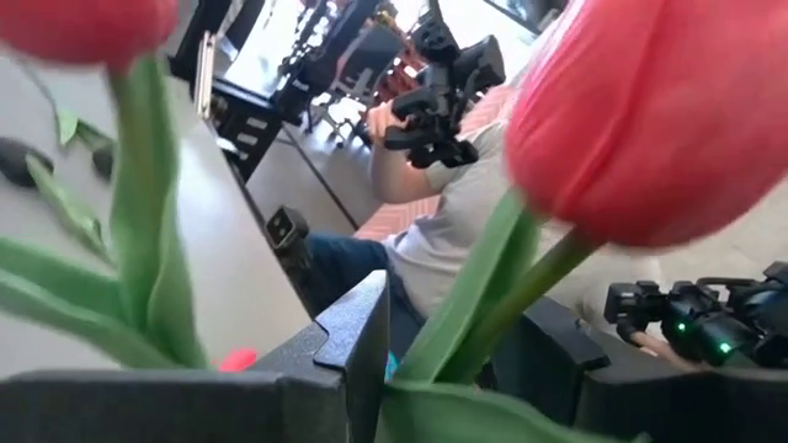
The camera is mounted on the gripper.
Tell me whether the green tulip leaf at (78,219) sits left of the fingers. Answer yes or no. yes
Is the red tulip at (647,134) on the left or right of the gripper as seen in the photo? right
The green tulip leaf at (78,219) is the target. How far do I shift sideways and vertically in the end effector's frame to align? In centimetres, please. left by 29.1 cm / down by 5.8 cm
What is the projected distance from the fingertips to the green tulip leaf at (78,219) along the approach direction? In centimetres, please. 22.9 cm
